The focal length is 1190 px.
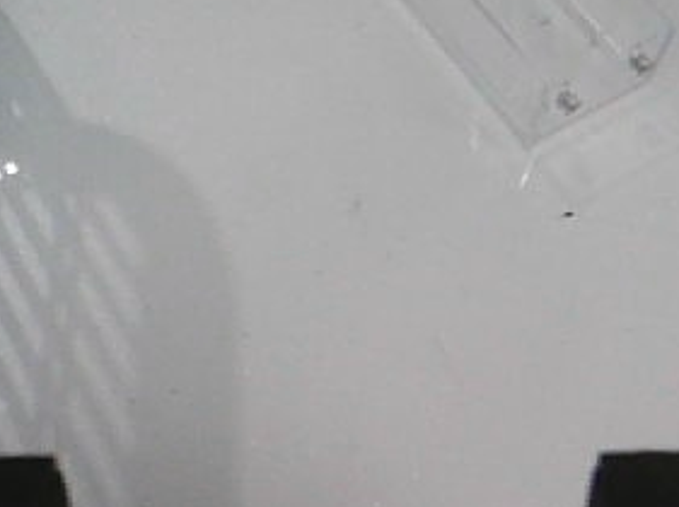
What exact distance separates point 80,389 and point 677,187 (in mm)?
207

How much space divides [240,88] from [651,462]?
1.051 ft

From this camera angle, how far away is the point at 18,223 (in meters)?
0.38

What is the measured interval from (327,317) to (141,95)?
0.10 meters

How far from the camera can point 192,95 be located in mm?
411

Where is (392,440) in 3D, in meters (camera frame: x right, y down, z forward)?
(0.016, 0.056, 0.358)

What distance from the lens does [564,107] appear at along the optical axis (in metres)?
0.42

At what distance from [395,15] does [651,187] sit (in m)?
0.11

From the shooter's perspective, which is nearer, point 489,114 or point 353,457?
point 353,457

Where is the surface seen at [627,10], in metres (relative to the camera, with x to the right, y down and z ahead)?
(0.105, -0.089, 0.438)

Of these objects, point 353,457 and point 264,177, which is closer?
point 353,457

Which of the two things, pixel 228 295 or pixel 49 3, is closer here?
pixel 228 295

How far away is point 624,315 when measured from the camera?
0.38 meters

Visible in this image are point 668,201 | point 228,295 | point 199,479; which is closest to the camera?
point 199,479

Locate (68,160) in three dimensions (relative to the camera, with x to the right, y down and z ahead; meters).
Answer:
(-0.091, -0.031, 0.396)

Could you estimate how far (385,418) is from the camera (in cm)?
36.1

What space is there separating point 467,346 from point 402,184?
0.06 m

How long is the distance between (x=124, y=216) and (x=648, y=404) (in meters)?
0.18

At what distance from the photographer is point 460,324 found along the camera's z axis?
37.6cm

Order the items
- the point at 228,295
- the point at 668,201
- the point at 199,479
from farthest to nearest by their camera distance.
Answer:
the point at 668,201, the point at 228,295, the point at 199,479

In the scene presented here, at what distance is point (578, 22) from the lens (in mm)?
435

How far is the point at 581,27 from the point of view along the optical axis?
43.4 centimetres

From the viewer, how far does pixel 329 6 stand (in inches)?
17.04
